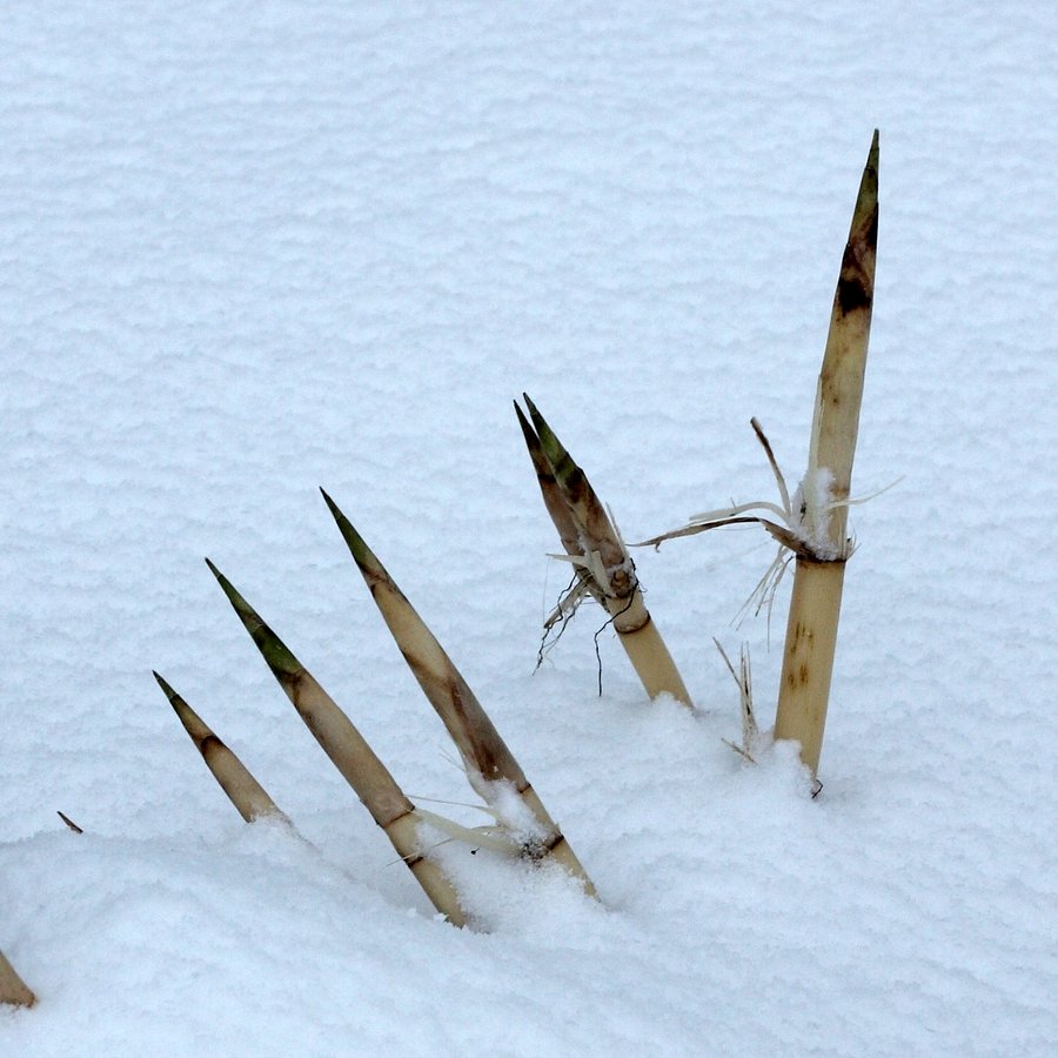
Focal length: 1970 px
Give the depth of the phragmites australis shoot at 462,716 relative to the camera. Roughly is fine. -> 63 cm from the camera.
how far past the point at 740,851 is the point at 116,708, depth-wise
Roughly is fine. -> About 11 cm.
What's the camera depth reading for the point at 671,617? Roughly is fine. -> 82 cm or so.
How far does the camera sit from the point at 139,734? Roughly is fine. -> Depth: 77 cm.
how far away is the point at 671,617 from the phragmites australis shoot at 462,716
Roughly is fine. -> About 21 cm apart.
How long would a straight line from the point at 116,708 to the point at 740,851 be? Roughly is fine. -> Straight line: 26 cm.
